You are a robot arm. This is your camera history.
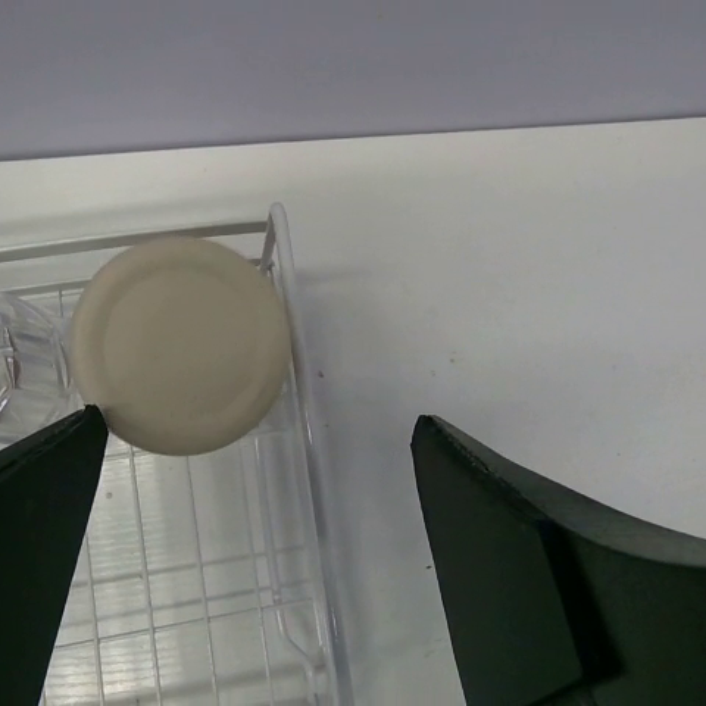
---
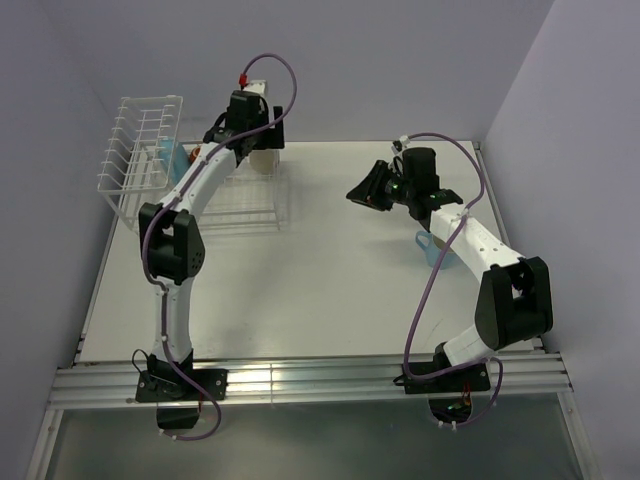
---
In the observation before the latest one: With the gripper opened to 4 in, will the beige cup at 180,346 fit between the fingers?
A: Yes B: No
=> A
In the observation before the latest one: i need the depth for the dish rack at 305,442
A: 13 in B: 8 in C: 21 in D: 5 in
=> A
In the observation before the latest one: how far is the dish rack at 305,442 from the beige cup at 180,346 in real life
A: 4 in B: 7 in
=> B
